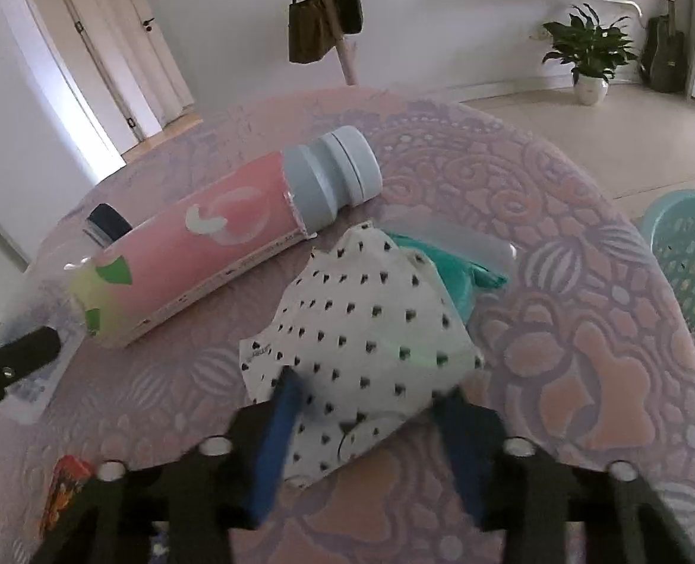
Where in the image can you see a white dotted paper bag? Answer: (x=365, y=344)
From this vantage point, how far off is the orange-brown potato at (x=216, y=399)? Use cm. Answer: orange-brown potato not found
